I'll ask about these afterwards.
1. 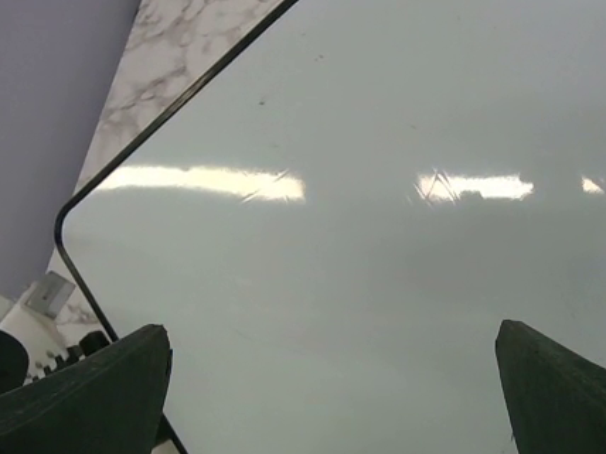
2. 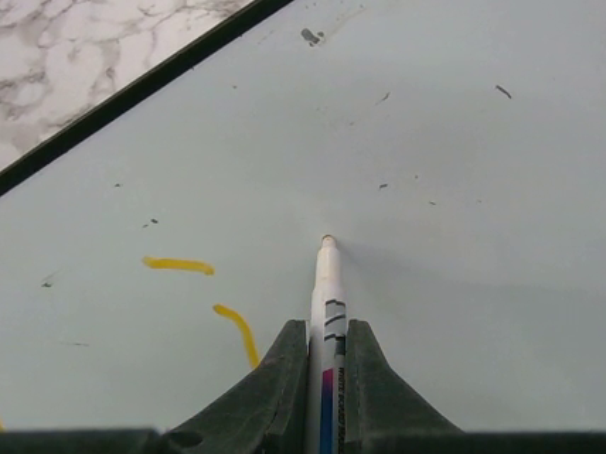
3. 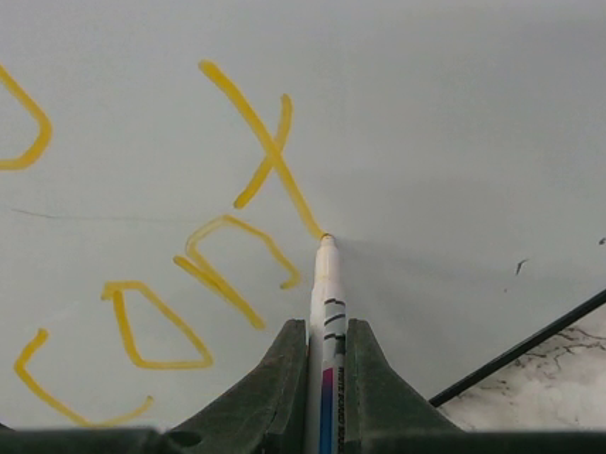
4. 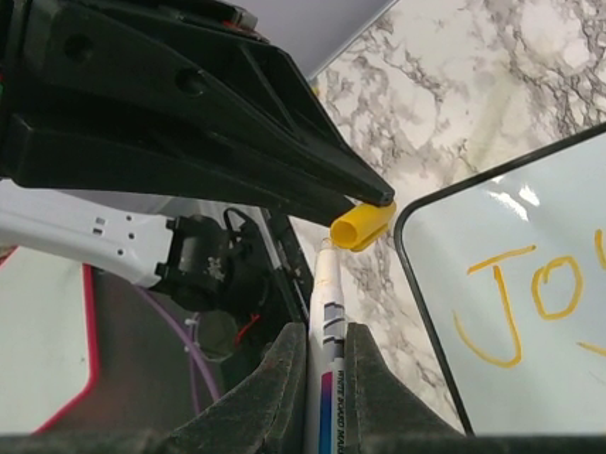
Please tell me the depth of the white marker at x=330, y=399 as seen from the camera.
0.110 m or so.
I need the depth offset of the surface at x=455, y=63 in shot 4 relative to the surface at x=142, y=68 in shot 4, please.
It's 0.439 m deeper.
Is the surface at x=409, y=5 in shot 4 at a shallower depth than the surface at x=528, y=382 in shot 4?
No
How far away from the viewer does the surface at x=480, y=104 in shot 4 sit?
About 0.569 m.
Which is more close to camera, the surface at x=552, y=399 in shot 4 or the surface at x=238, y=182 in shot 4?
The surface at x=238, y=182 in shot 4 sits closer.
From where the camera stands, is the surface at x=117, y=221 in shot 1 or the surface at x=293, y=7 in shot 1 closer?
That would be the surface at x=293, y=7 in shot 1.
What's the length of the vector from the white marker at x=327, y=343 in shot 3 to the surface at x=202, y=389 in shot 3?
Just about 0.103 m.
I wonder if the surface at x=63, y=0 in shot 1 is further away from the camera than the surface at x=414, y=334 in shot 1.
Yes
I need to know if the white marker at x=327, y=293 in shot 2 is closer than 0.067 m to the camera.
No
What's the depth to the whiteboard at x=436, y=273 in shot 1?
Estimated at 0.286 m.
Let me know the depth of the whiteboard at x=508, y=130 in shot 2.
I'd estimate 0.168 m.
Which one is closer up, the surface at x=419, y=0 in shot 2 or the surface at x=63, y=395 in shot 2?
The surface at x=419, y=0 in shot 2, it seems.
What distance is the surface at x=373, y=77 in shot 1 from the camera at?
It's 0.290 m away.
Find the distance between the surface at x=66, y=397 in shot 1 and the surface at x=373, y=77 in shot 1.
Estimated: 0.233 m.
